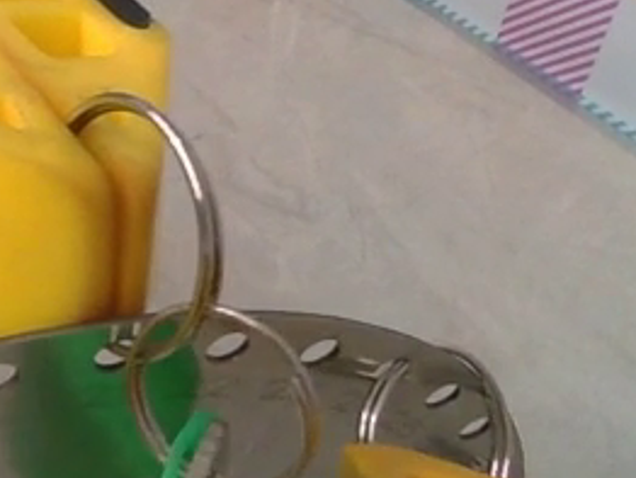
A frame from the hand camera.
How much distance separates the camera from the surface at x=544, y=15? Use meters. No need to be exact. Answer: It's roughly 0.76 m from the lens.
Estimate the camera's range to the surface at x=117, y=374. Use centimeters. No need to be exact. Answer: The camera is 10 cm from the surface at x=117, y=374.
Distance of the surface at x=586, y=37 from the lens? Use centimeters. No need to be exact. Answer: Somewhere near 74 cm.
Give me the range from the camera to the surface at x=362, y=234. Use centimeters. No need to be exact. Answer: About 59 cm from the camera.
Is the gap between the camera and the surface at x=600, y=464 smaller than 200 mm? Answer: no
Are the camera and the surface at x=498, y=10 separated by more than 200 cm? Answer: no
